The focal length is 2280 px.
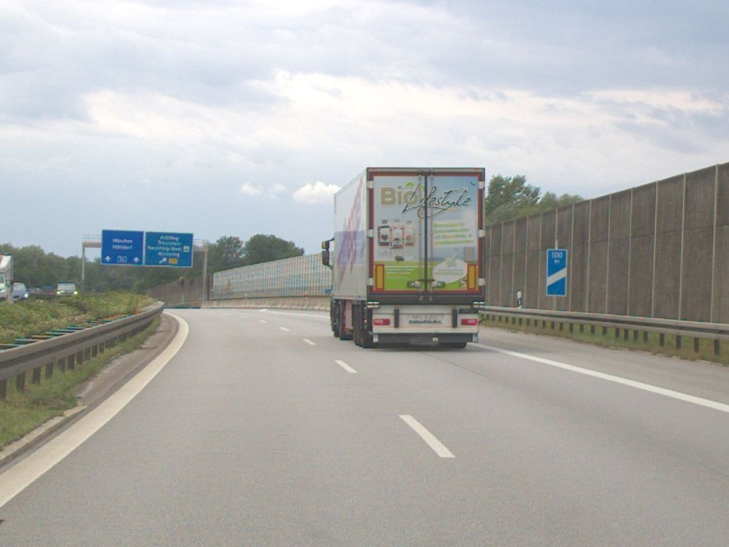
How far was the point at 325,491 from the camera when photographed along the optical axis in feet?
54.3

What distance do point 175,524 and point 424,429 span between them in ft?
30.5

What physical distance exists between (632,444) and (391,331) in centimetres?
2983

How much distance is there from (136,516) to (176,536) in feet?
3.43

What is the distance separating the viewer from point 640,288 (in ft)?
218

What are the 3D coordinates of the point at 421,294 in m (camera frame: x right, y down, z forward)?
(1.21, 0.45, 48.45)

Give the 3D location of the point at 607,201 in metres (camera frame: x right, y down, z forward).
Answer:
(7.85, -2.30, 73.91)

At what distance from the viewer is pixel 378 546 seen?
13.2 metres

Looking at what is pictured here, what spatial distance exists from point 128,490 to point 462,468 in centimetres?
344

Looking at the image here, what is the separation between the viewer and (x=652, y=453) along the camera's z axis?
66.2 feet

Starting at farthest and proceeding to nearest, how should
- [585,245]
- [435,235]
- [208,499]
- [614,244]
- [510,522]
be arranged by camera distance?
[585,245] > [614,244] > [435,235] > [208,499] > [510,522]

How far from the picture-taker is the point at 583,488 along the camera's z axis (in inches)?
663

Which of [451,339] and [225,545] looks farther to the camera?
[451,339]

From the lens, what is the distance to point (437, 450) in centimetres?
2063

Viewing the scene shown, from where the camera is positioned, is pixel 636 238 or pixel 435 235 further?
pixel 636 238

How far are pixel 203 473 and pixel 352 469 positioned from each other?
1.22m

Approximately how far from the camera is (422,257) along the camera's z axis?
4869cm

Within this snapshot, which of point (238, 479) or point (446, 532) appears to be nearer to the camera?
point (446, 532)

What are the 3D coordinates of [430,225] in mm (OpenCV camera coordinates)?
(1413, -1016, 48727)

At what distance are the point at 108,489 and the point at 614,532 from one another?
425 cm

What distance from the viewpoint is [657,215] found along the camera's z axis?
63801 mm

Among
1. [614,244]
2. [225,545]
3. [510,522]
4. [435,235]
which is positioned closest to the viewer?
[225,545]

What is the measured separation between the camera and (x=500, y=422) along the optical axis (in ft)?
80.9
